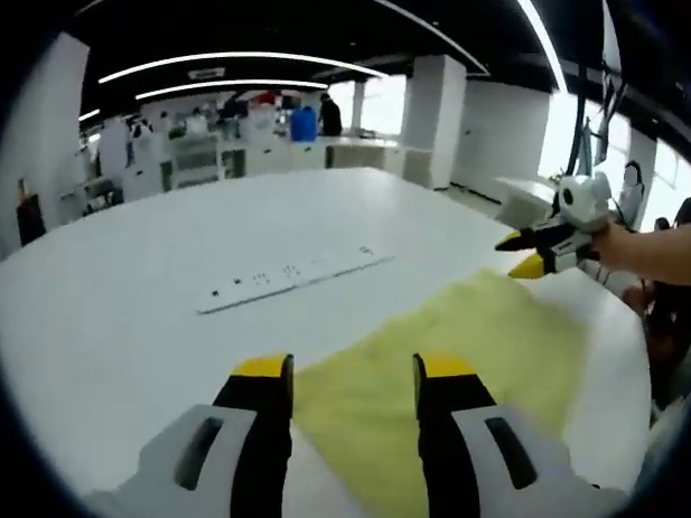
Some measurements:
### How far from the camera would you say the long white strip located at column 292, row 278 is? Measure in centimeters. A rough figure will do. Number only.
29

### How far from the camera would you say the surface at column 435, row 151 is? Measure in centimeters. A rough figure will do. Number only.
344

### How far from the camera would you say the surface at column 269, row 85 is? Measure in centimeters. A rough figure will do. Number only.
487

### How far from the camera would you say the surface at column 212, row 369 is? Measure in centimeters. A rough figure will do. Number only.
17

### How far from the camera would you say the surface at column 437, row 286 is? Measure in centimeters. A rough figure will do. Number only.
30

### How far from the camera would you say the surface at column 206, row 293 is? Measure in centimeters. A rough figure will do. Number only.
25

